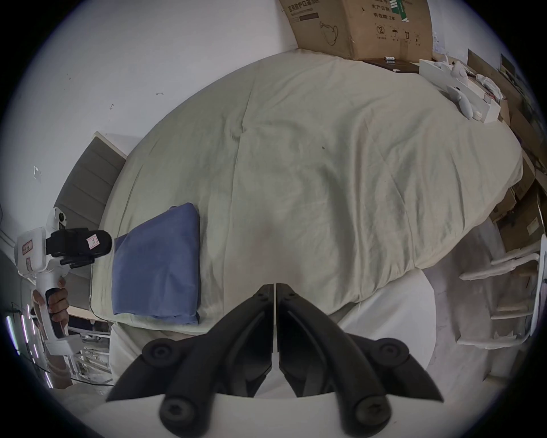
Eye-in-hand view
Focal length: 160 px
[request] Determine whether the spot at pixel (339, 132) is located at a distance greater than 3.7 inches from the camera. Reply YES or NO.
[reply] YES
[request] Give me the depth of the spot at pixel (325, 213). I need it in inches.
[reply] The depth is 6.7 inches.
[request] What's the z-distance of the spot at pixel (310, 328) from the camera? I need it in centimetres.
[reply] Approximately 6.0 centimetres.
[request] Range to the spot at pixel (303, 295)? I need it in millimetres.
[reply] That's 147 millimetres.
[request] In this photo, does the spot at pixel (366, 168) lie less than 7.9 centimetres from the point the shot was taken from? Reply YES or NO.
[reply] NO
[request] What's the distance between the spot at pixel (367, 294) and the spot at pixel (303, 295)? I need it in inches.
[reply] It's about 2.5 inches.
